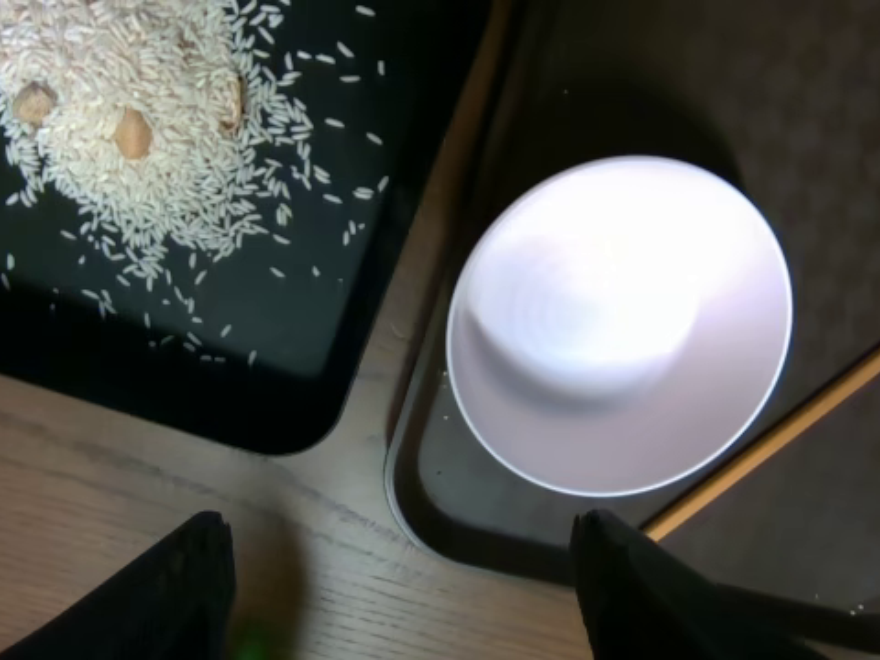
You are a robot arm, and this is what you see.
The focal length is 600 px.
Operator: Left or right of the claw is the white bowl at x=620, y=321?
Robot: Right.
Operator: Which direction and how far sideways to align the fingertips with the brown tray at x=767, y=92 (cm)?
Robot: 14.3 cm to the right.
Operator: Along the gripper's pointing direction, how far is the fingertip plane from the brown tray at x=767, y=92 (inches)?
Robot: 6.9 in.
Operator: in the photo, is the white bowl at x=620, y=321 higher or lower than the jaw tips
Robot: Higher.
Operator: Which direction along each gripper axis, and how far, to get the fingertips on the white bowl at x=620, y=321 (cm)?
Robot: 9.1 cm to the right, 3.1 cm down and 14.9 cm forward.
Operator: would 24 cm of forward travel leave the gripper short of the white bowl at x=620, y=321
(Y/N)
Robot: N.
